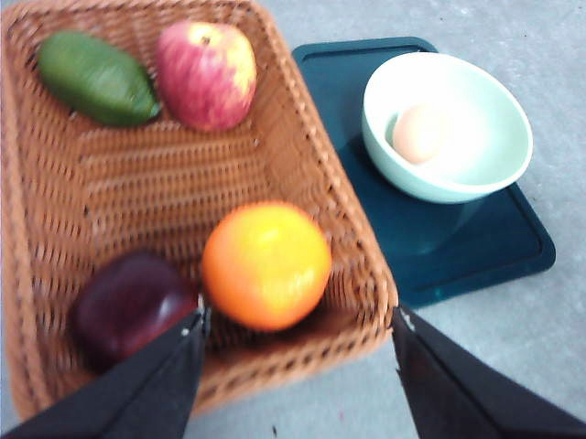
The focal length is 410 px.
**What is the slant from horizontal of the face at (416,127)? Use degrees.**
9

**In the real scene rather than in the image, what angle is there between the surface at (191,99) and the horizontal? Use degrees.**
77

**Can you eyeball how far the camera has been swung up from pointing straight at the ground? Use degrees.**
29

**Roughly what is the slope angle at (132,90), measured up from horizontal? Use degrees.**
43

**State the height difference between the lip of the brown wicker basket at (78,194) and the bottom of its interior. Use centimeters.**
5.5

